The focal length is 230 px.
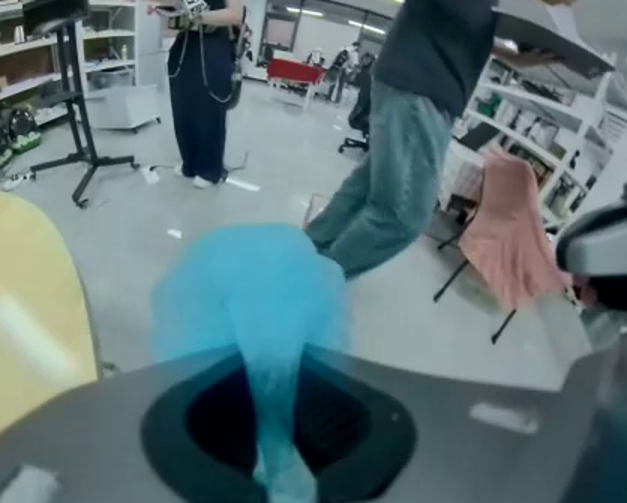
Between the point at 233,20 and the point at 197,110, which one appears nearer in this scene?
the point at 233,20

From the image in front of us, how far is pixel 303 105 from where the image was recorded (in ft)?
12.60

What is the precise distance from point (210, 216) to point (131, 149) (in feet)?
3.82

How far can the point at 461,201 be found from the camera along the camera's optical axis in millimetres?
1606

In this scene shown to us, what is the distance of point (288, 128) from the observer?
103.99 inches

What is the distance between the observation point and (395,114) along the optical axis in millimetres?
541

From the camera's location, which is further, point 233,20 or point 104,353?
point 233,20

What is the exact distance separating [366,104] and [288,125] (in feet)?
3.50

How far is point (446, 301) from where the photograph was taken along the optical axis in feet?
4.54

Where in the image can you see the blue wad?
(248,292)

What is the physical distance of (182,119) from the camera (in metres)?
1.03

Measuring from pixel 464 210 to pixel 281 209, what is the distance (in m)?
2.02

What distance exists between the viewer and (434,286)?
56.55 inches

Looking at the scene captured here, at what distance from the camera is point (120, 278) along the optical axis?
77.3 centimetres

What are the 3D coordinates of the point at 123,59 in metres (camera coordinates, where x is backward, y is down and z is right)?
(-1.746, -2.656, -2.495)

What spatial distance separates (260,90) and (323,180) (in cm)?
371.1

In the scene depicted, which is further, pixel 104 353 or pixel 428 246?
pixel 428 246

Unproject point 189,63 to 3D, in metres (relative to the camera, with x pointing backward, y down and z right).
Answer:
(-0.817, -0.973, -0.600)
